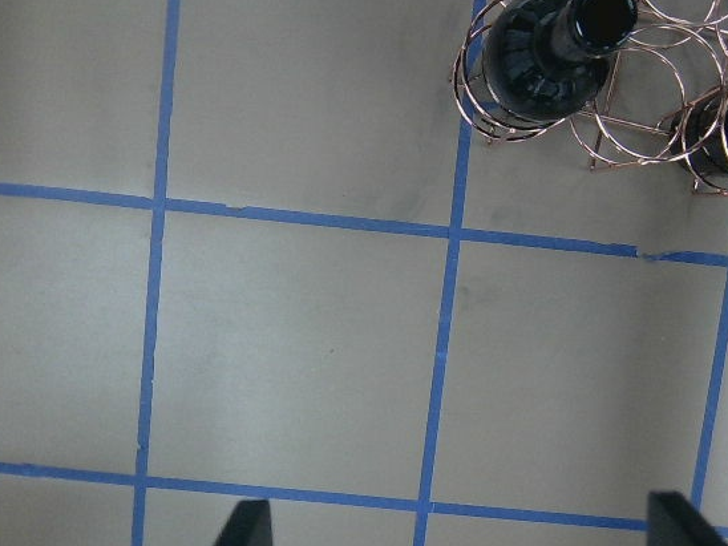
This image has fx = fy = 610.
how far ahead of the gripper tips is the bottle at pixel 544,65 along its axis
176 millimeters
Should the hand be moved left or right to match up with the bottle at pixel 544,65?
right
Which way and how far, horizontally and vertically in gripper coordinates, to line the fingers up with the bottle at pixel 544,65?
right by 58 millimeters, up by 156 millimeters
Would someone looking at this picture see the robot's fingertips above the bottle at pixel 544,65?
no
